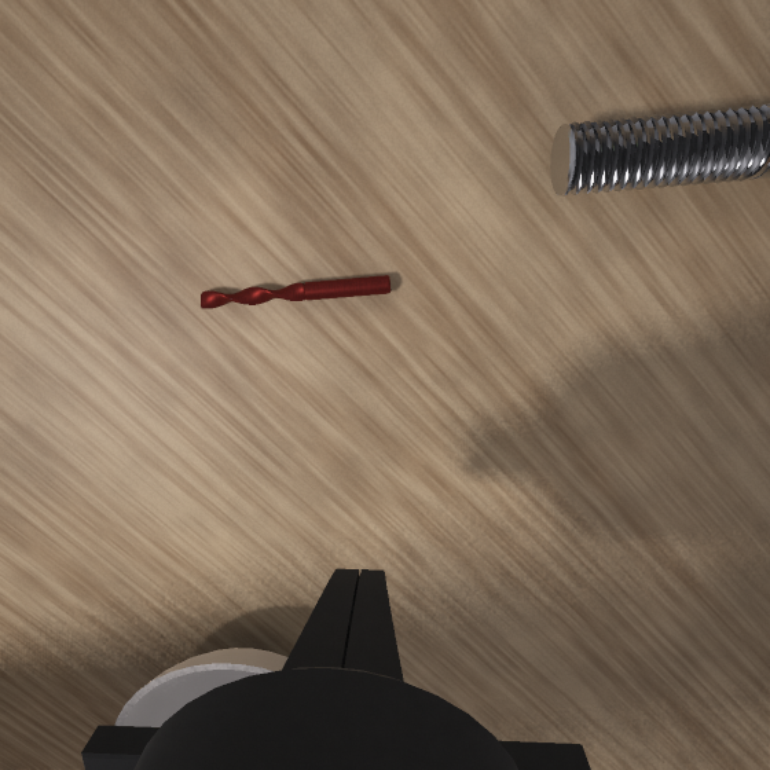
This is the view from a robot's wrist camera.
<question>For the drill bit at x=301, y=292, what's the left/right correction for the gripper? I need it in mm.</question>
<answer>24 millimeters left</answer>
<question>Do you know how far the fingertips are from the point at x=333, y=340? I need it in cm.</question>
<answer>8.5 centimeters</answer>
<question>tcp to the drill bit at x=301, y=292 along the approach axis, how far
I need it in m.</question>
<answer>0.054 meters</answer>
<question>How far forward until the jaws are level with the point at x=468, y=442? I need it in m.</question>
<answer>0.059 meters</answer>
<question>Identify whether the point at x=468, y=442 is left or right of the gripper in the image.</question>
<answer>Right</answer>
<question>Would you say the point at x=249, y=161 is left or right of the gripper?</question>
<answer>Left</answer>
